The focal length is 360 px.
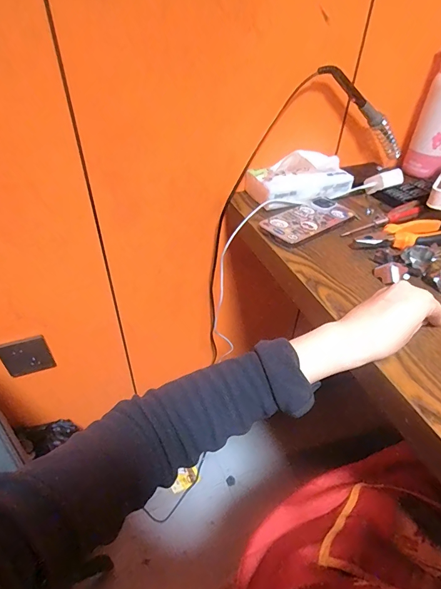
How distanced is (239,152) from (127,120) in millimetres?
190

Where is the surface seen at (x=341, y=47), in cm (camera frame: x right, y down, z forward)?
(16.8, -34.2, 52.6)

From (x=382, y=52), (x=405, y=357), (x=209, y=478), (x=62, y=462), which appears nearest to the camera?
(x=62, y=462)

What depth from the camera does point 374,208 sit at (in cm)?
56.5

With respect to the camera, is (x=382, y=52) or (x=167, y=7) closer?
(x=167, y=7)

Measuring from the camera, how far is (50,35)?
36.1 cm

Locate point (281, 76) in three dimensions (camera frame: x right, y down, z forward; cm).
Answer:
(8.5, -30.6, 52.6)

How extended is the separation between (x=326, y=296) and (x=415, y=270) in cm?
11.7

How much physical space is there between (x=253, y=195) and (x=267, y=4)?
9.59 inches

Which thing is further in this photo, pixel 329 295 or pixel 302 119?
pixel 302 119

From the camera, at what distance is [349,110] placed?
58.7 centimetres

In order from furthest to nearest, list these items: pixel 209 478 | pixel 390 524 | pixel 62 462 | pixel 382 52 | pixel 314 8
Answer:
pixel 209 478, pixel 382 52, pixel 314 8, pixel 390 524, pixel 62 462

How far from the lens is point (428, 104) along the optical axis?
1.955 ft

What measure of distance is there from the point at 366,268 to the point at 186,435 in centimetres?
30.7

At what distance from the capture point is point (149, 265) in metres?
0.666

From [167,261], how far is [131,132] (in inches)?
9.57

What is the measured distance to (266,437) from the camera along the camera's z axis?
40.36 inches

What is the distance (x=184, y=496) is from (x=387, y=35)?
104.0cm

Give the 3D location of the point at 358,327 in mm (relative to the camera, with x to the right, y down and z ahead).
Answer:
(128, 32, 338)

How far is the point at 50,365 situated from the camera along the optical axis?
0.721m

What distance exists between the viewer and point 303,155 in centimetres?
52.8

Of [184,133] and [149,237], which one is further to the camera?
[149,237]

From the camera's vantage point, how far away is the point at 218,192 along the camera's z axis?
63.1cm
